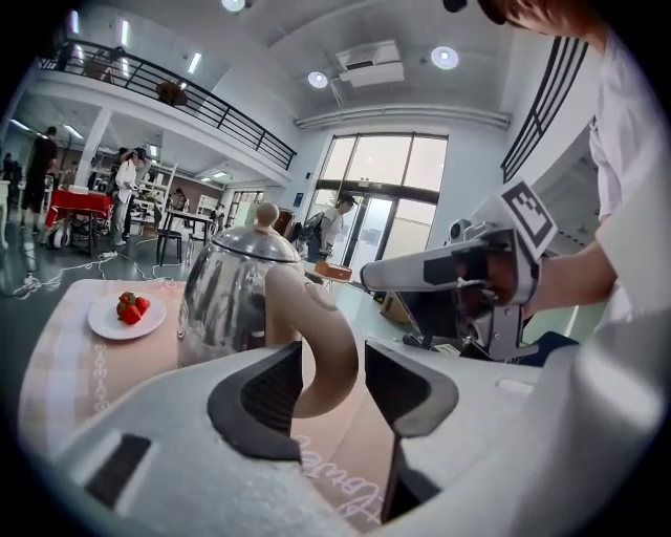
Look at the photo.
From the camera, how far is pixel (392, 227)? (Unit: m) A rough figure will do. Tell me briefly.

3.6 m.

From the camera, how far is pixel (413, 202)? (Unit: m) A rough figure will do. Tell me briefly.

3.4 m.

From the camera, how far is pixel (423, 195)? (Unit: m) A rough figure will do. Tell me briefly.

3.2 m.

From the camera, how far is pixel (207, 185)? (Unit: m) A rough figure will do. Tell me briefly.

4.6 m.

